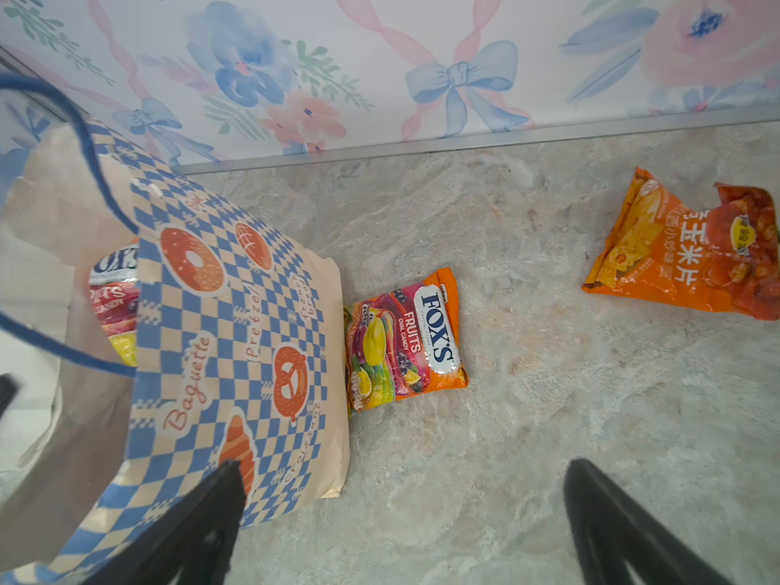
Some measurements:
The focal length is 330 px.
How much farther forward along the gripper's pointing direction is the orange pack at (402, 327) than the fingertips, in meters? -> approx. 0.255 m
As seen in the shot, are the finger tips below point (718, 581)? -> no
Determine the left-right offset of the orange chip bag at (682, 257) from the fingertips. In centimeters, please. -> 25.7 cm to the right
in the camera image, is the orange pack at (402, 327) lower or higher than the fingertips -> higher
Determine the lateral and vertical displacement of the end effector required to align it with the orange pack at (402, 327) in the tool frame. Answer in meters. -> 0.007 m to the right / 0.114 m down
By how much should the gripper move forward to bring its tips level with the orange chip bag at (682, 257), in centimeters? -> approx. 21.0 cm
